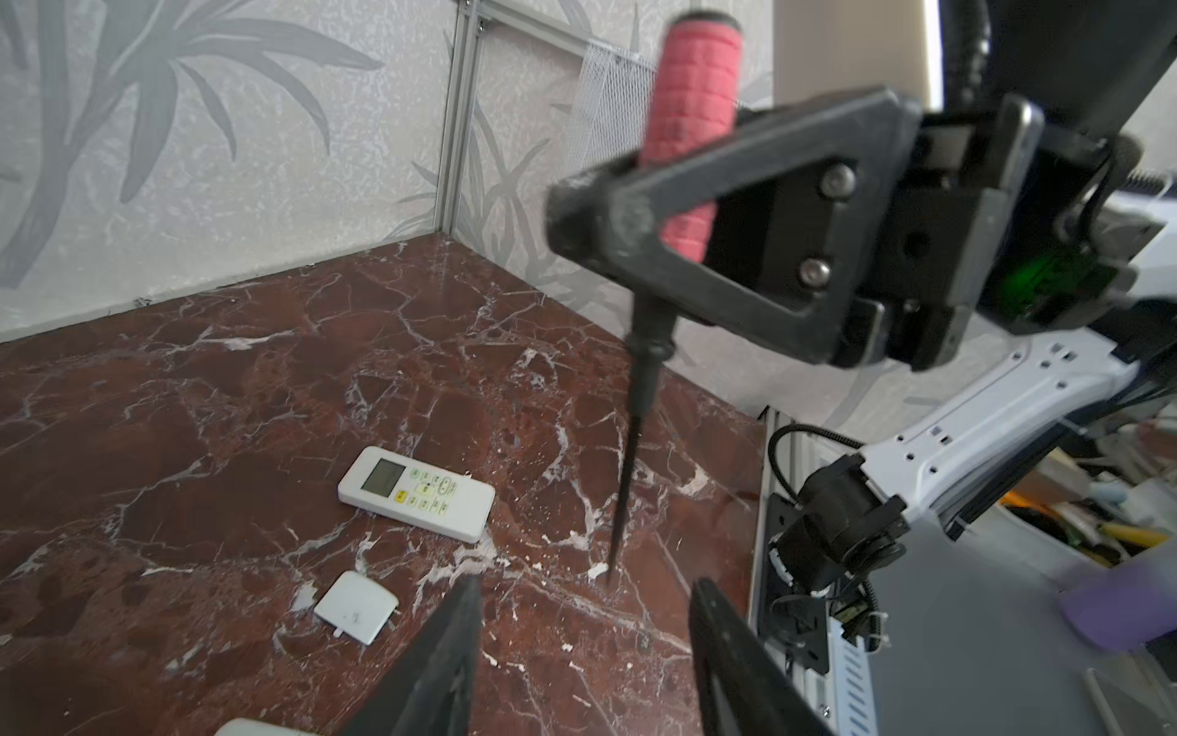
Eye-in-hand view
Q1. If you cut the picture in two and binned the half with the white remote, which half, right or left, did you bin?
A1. Left.

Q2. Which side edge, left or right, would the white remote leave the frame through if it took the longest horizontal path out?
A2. Right.

